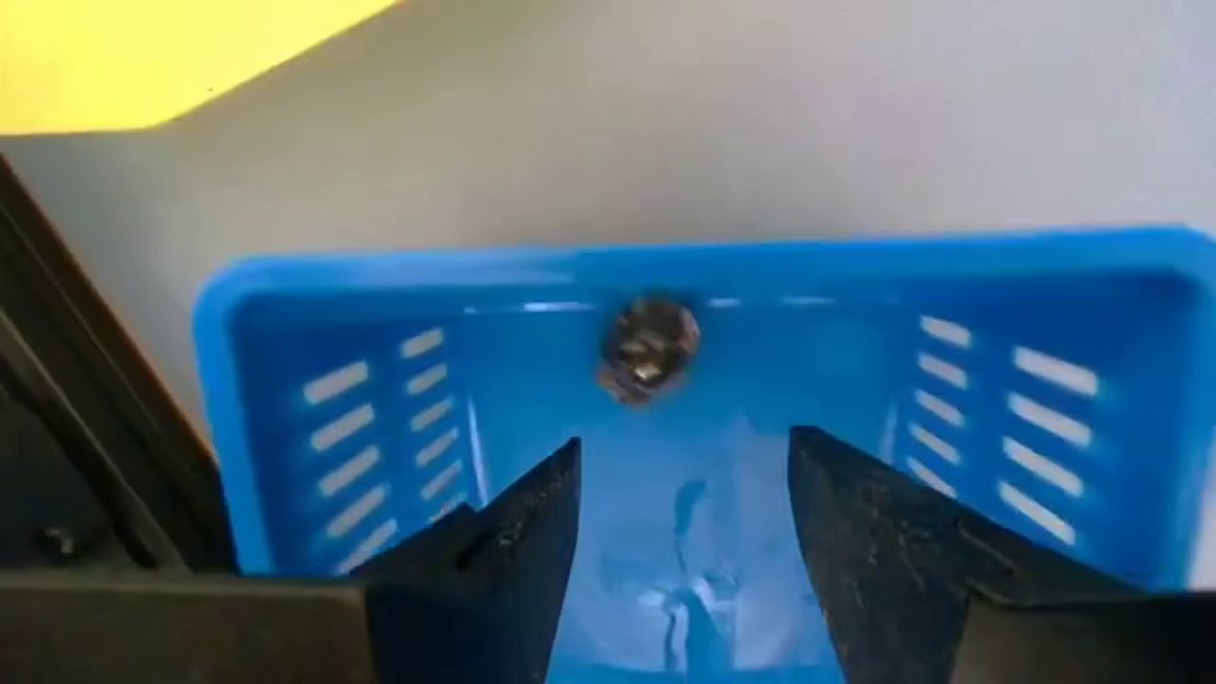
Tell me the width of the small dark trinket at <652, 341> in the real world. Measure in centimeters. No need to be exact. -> 2 centimeters
